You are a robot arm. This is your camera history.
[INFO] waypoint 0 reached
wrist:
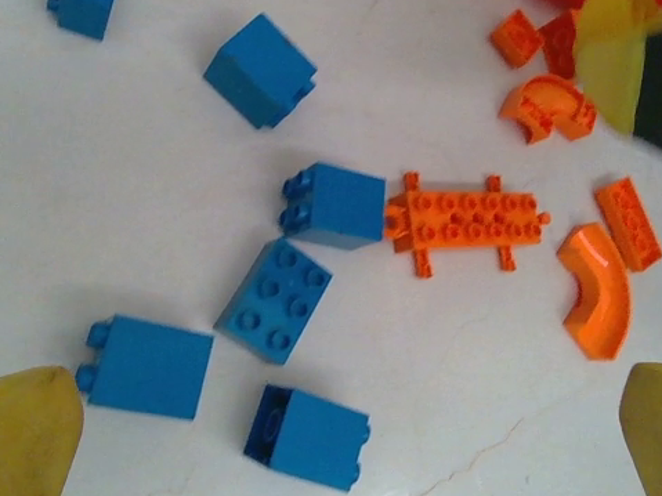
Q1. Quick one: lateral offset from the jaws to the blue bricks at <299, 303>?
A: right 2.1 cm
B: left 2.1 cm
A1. B

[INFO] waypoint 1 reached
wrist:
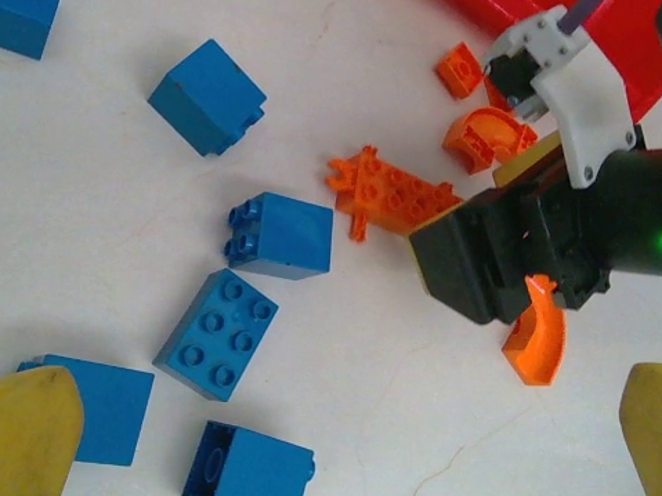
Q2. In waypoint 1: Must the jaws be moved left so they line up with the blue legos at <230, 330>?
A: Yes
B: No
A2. A

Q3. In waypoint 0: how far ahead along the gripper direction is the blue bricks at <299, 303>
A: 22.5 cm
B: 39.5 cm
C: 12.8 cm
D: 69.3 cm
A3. C

